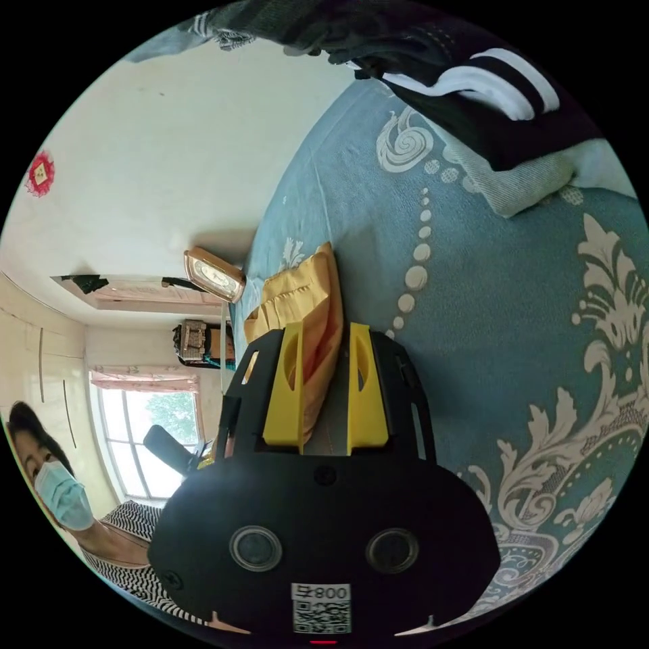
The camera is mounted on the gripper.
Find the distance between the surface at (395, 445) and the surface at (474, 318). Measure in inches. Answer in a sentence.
The surface at (395, 445) and the surface at (474, 318) sit about 3.7 inches from each other.

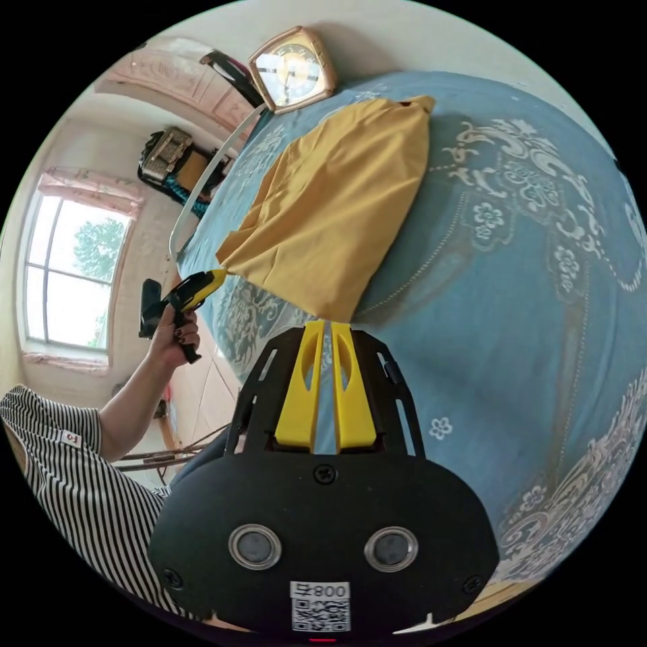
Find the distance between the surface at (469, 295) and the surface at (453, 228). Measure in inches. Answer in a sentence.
The surface at (469, 295) and the surface at (453, 228) sit about 3.4 inches from each other.

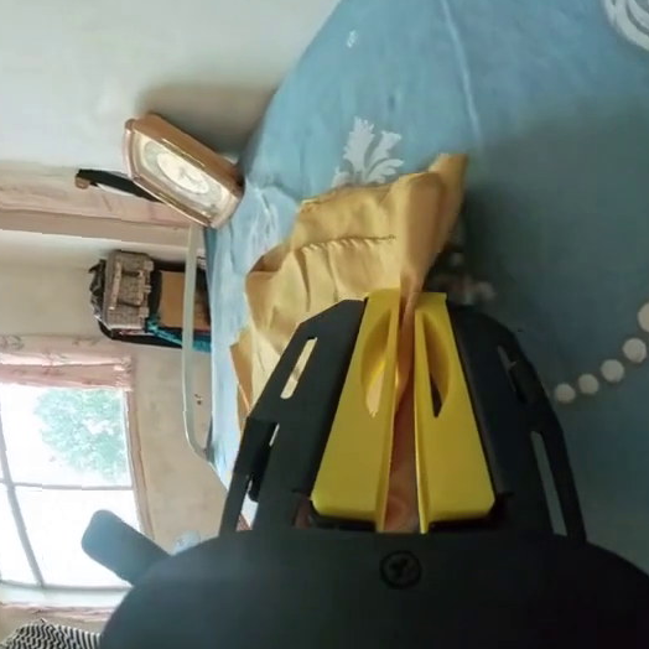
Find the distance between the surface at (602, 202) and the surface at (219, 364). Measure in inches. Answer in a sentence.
The surface at (602, 202) and the surface at (219, 364) sit about 43.0 inches from each other.

